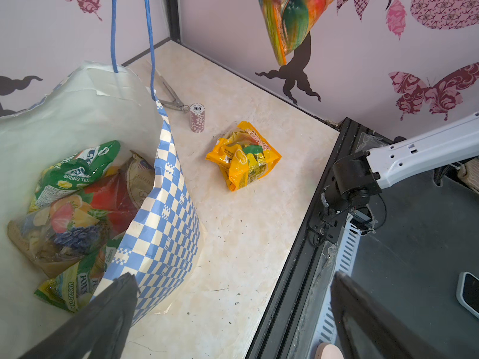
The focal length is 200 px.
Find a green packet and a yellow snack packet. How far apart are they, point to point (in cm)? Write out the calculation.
Green packet: pixel (81, 168), depth ~ 31.6 cm
Yellow snack packet: pixel (241, 145), depth ~ 45.1 cm
Difference across the image ~ 26.4 cm
Depth difference = 45.1 - 31.6 = 13.5 cm
Distance = sqrt(difference across the image**2 + depth difference**2) = sqrt(26.4**2 + 13.5**2) = 29.7 cm
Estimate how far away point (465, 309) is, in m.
0.432
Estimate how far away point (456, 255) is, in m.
0.492
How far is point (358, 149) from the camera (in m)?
0.616
